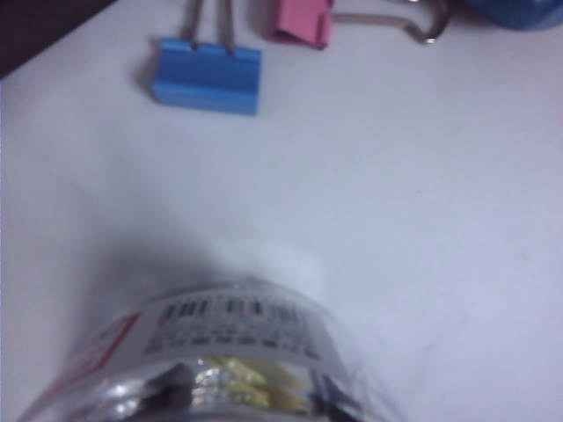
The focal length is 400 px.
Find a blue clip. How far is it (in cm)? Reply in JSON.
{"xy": [206, 76], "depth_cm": 9.9}
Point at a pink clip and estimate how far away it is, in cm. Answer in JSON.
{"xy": [303, 21], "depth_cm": 10.1}
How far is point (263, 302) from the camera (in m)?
0.106
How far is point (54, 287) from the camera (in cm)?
10.8
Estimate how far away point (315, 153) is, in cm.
11.2
